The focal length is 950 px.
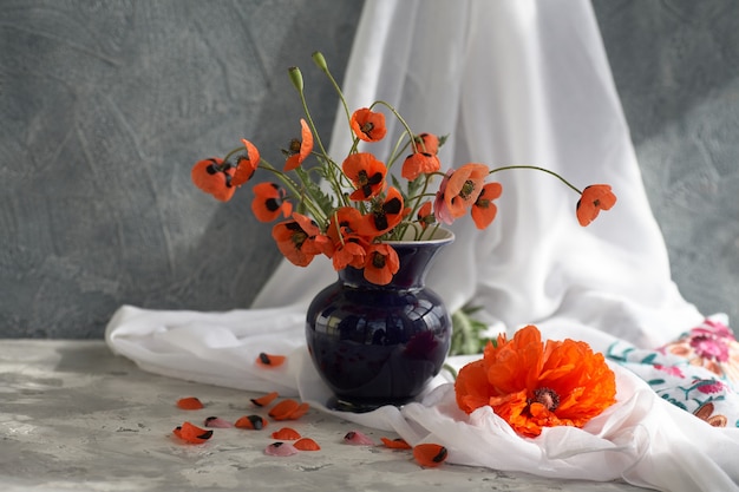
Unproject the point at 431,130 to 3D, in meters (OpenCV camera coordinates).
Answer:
(0.11, -0.21, 1.75)

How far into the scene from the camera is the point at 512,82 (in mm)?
1736

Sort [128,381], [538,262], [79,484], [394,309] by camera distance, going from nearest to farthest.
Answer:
[79,484] < [394,309] < [128,381] < [538,262]

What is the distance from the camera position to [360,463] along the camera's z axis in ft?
3.84

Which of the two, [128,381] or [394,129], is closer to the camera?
[128,381]

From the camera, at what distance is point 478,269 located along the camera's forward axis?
1.82 metres

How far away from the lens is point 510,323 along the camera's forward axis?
1763 mm

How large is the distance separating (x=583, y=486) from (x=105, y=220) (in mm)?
1032

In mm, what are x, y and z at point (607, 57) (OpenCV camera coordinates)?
(475, -377, 1900)

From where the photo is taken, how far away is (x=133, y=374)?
1544 mm

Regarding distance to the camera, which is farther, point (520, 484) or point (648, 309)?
point (648, 309)

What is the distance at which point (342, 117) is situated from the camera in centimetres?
172

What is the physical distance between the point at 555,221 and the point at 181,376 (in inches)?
29.5

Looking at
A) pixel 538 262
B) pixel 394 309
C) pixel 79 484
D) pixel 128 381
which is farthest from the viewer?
pixel 538 262

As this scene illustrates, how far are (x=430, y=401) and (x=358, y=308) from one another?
162mm

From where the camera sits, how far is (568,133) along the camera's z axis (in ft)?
5.96

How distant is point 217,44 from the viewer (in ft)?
5.76

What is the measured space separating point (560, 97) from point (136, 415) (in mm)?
989

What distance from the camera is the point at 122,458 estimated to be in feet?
3.78

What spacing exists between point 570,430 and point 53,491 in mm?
587

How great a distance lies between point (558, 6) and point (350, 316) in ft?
2.75

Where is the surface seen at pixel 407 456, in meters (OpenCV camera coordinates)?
(0.05, 0.26, 1.20)
